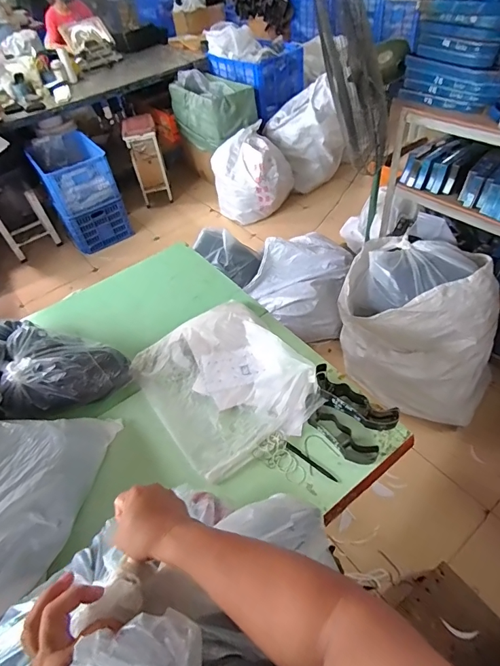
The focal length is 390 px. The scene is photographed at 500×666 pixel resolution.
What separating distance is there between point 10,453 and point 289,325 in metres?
1.362

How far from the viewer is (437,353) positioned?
147.4 centimetres

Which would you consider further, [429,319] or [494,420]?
[494,420]

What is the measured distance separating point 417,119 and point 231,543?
1.509m

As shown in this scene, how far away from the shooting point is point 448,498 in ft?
4.834

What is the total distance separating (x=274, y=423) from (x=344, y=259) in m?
1.335

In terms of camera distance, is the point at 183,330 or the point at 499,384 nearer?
the point at 183,330

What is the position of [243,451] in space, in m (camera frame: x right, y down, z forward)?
(-0.014, 0.263, 0.862)

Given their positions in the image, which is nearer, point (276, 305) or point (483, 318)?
point (483, 318)

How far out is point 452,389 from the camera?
5.026 feet

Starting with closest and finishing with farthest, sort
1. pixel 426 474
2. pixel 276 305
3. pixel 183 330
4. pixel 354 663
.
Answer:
pixel 354 663 < pixel 183 330 < pixel 426 474 < pixel 276 305

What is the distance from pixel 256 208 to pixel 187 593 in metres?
2.584

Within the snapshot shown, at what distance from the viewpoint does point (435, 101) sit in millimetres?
1349

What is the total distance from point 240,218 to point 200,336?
6.484ft

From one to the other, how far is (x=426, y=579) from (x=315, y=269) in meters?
1.381

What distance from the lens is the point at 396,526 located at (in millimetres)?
1439

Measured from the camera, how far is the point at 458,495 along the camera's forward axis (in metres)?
1.475

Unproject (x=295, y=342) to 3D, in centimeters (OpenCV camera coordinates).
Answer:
(13.3, 2.8, 113.9)

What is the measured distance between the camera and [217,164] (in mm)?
2695

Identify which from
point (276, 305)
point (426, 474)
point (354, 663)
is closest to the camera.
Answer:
point (354, 663)

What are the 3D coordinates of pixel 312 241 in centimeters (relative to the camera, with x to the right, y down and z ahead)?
(34.6, -50.9, 215.4)

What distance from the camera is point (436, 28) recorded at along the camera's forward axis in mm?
1231

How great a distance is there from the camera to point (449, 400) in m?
1.553
